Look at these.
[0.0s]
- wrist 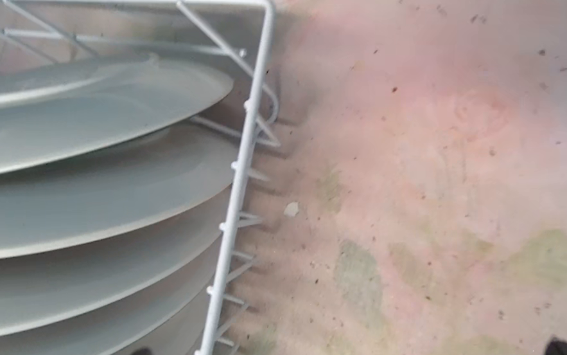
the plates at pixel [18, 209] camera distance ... 0.203 meters
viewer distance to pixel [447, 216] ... 0.264 meters
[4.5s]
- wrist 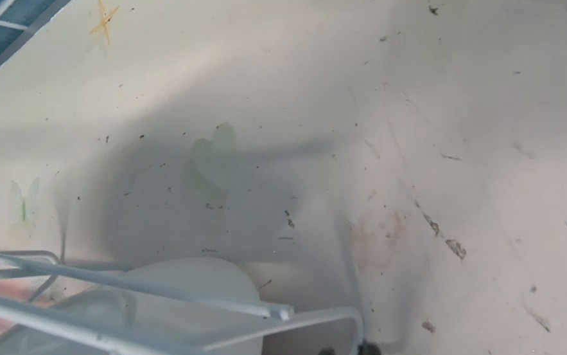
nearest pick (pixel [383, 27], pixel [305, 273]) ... Pixel [383, 27]
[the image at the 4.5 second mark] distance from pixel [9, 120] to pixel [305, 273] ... 0.292 meters
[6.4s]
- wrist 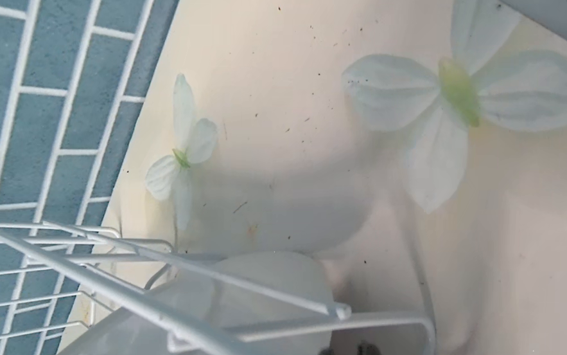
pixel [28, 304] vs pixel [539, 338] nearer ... Pixel [539, 338]
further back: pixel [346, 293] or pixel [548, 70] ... Pixel [346, 293]
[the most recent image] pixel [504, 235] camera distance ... 0.162 meters
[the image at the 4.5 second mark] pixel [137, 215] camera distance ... 0.283 meters
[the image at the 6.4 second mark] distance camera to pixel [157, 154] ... 0.391 meters
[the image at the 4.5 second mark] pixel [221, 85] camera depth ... 0.241 meters
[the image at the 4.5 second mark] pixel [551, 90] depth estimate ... 0.146 meters
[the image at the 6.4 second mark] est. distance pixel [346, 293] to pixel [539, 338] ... 0.094 meters
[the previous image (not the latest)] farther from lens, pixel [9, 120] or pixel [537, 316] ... Pixel [9, 120]
